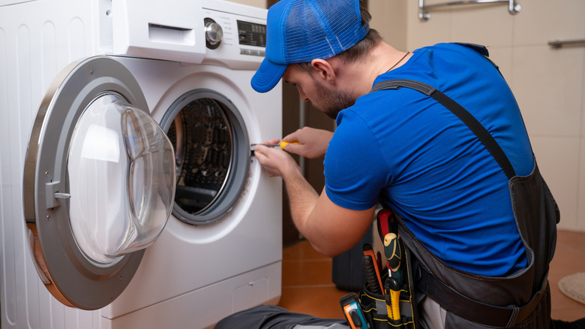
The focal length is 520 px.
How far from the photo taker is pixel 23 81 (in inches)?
51.2

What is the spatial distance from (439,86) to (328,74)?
0.90 ft

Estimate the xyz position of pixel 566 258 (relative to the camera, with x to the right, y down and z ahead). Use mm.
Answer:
(1315, 451, 2480)

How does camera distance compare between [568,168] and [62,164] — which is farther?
[568,168]

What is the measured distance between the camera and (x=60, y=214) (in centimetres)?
90

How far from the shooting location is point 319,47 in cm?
109

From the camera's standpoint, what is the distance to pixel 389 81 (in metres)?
0.96

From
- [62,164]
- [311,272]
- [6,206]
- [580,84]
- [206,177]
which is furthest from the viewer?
[580,84]

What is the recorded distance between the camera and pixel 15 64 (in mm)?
1314

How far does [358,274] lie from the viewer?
1969 mm

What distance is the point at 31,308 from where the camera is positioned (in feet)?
4.39

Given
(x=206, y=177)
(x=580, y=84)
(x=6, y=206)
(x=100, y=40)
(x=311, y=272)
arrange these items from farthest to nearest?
(x=580, y=84)
(x=311, y=272)
(x=206, y=177)
(x=6, y=206)
(x=100, y=40)

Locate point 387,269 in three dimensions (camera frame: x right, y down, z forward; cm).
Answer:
(20, 22, 110)

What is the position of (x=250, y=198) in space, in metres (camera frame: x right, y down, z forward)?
(-0.13, 0.10, 1.59)

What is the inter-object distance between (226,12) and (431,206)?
2.69 ft

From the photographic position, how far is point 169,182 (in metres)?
1.16

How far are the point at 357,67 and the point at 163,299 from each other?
77 centimetres

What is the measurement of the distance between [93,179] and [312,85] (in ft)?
1.66

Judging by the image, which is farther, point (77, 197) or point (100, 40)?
point (100, 40)

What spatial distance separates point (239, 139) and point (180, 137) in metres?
0.24

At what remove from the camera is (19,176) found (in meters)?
1.33

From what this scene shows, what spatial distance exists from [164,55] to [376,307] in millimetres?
744
